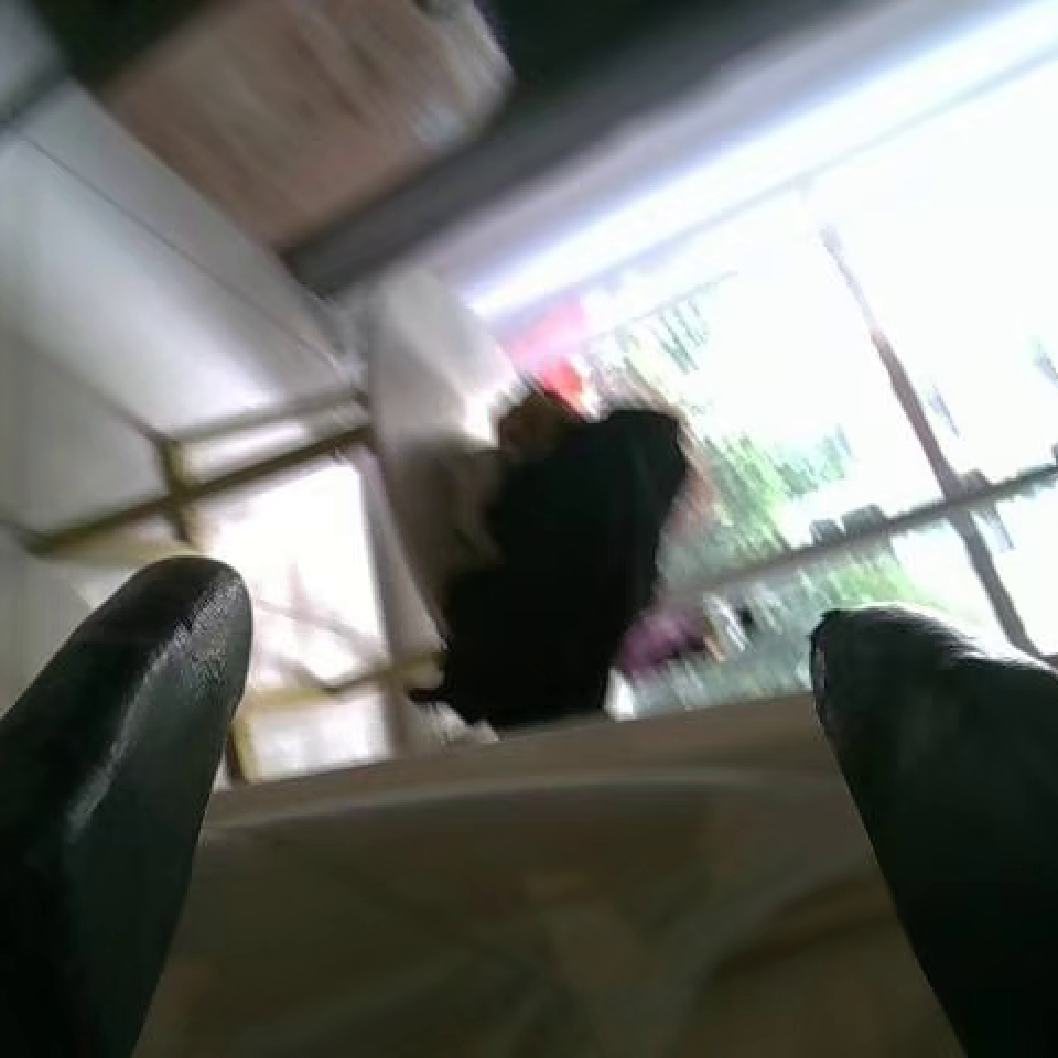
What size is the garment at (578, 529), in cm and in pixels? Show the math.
Physical span ≈ 34.1 cm
Endpoints: (491, 724), (632, 410)
Span in the image = √((632 − 491)² + (724 − 410)²) = 344 px
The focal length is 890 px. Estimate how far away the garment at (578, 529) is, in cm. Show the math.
Depth = focal length × physical span / span in the image = 890 × 34.1 / 344 = 88.2 cm
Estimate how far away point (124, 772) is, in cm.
6.6
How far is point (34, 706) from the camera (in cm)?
6.9
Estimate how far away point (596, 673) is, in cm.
82.9
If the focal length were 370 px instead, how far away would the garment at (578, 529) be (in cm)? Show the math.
Depth = focal length × physical span / span in the image = 370 × 34.1 / 344 = 36.7 cm
